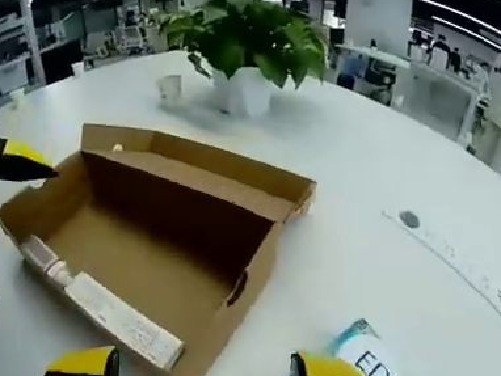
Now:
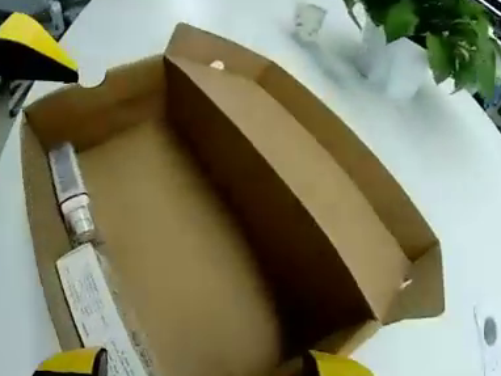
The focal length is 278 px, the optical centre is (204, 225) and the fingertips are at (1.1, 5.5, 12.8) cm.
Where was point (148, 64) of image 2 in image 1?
[72, 161]
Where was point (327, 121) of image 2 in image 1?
[213, 155]
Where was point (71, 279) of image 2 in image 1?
[78, 294]
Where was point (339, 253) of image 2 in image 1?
[242, 207]
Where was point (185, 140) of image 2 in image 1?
[116, 208]
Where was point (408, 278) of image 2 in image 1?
[297, 209]
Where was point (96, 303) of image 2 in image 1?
[103, 299]
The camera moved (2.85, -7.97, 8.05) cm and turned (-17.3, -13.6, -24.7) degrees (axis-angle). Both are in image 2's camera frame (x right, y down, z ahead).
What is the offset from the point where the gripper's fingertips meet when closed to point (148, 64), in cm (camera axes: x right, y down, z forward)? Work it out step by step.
Match in image 1: (72, 161)
Lens distortion: too large to triangulate
Depth by eye: about 24.1 cm
Right of the camera: about -5.6 cm
Down from the camera: about -16.2 cm
From the fingertips = (right, down, depth) - fingertips = (-5.6, -16.2, 24.1) - (1.1, 5.5, 12.8) = (-6.7, -21.7, 11.3) cm
Would the fingertips close on that exact spot? no
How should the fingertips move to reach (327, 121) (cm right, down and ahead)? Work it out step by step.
Match in image 1: (213, 155)
Lens distortion: too large to triangulate
Depth by eye: about 27.6 cm
Right of the camera: about 13.9 cm
Down from the camera: about -11.8 cm
From the fingertips = (right, down, depth) - fingertips = (13.9, -11.8, 27.6) - (1.1, 5.5, 12.8) = (12.8, -17.3, 14.8) cm
Would the fingertips close on that exact spot? no
